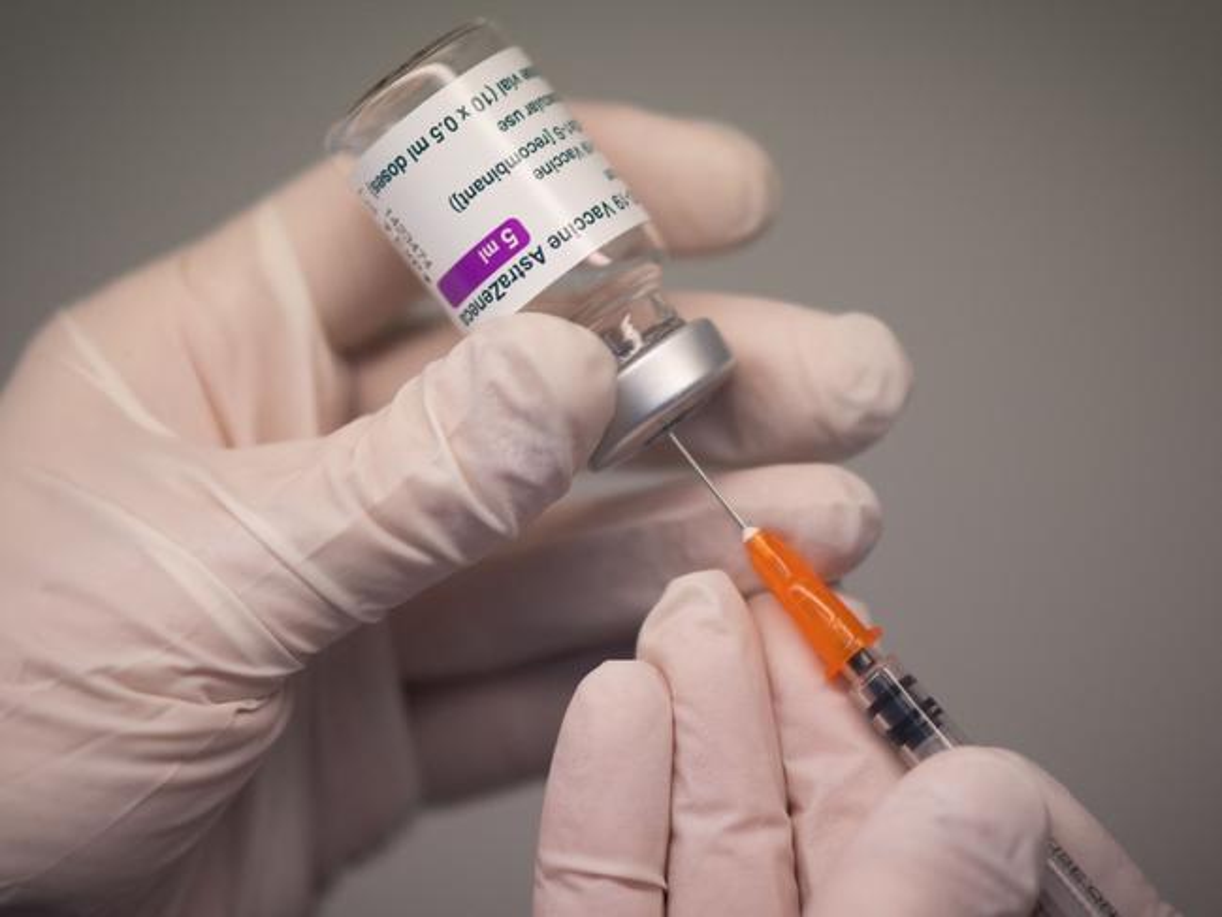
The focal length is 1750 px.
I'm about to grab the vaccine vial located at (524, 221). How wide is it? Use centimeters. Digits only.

2.3

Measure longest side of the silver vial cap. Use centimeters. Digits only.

2.0

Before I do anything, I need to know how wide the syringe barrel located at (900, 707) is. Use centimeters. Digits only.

0.7

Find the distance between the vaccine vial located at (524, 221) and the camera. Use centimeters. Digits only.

18.1

